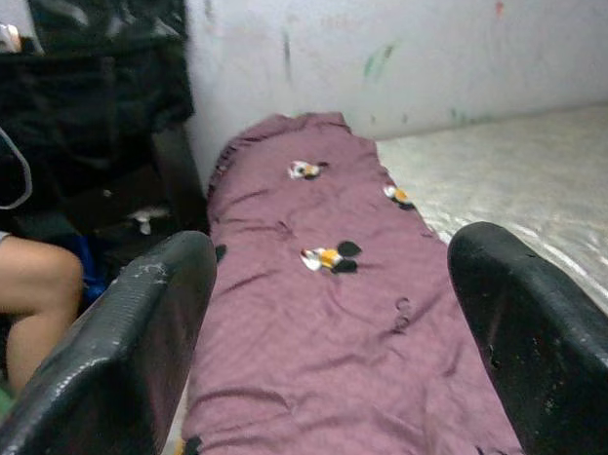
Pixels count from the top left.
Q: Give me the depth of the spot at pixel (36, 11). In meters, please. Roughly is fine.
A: 1.14 meters.
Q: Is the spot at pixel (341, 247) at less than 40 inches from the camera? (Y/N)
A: Y.
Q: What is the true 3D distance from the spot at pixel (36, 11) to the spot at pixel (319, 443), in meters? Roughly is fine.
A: 1.35 meters.
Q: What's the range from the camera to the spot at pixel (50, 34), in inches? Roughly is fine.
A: 46 inches.
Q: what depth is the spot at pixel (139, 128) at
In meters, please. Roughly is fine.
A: 0.96 meters.
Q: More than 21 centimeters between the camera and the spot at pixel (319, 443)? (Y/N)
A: Y.
